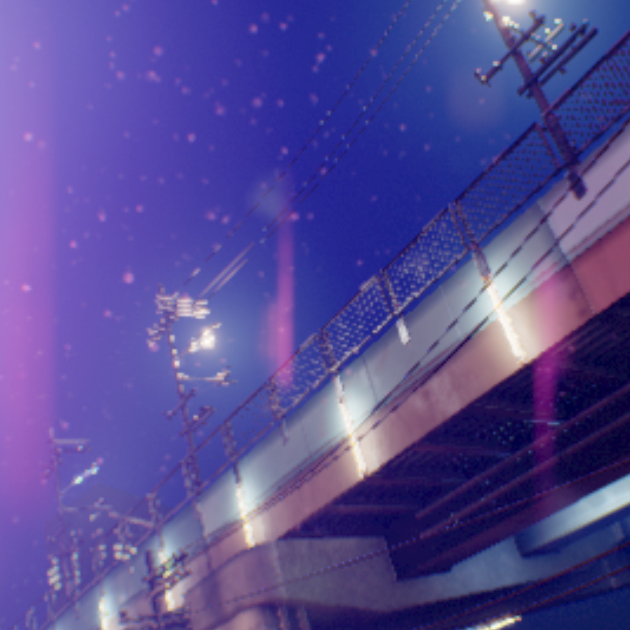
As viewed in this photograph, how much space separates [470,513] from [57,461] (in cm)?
2150

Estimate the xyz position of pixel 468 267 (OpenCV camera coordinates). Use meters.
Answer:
(3.17, -0.93, 14.95)

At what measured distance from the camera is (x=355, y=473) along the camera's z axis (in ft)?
56.4

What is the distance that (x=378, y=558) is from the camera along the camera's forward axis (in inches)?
812

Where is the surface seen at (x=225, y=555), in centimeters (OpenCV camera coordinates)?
(-236, 676, 2137)

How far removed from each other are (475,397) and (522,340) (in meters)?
1.56

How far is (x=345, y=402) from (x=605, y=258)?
733 cm

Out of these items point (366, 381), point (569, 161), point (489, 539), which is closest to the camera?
point (569, 161)

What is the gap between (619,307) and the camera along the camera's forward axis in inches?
514

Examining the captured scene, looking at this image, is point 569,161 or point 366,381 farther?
point 366,381

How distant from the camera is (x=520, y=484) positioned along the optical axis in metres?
17.5

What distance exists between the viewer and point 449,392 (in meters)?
15.1

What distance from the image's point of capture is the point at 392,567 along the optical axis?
20693mm

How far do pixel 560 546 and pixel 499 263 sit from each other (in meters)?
14.4

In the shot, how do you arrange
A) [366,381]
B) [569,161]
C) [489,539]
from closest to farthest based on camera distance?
1. [569,161]
2. [366,381]
3. [489,539]

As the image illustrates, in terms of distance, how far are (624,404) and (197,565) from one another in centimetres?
1342

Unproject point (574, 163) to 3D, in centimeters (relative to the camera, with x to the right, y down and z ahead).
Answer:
(496, -283, 1382)

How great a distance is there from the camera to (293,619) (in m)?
18.8

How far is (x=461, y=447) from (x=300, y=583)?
5678mm

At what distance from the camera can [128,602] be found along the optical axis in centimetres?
2602

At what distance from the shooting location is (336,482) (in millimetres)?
17719

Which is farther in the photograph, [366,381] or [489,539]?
[489,539]

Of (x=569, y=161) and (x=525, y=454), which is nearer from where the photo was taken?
(x=569, y=161)
